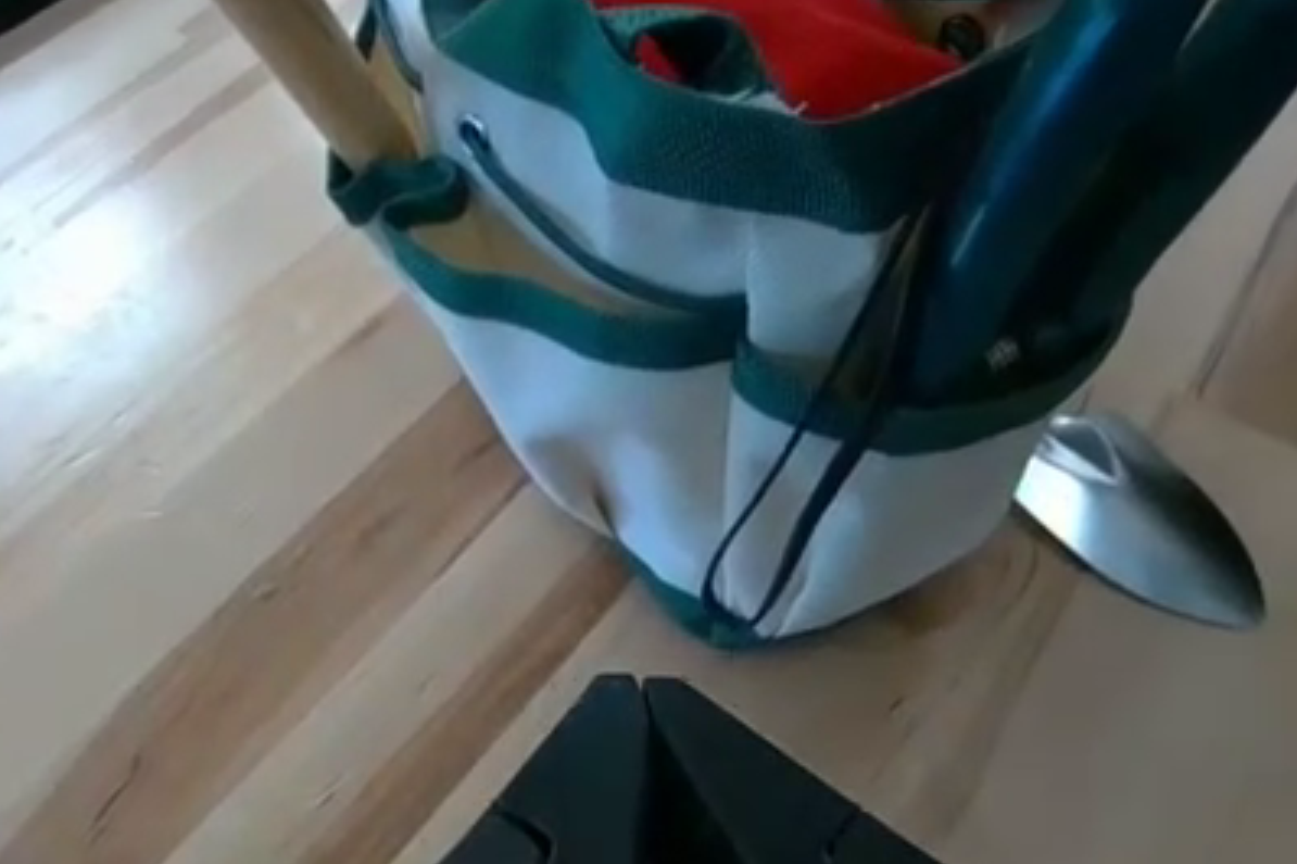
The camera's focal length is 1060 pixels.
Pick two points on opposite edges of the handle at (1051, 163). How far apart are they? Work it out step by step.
True size ≈ 1.6 cm
Endpoints: (992, 126), (1086, 185)
Size in the image = sqrt((1086 - 992)^2 + (185 - 126)^2) = 111 px
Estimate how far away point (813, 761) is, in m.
0.259
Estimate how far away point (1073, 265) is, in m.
0.174
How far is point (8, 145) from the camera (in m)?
0.434
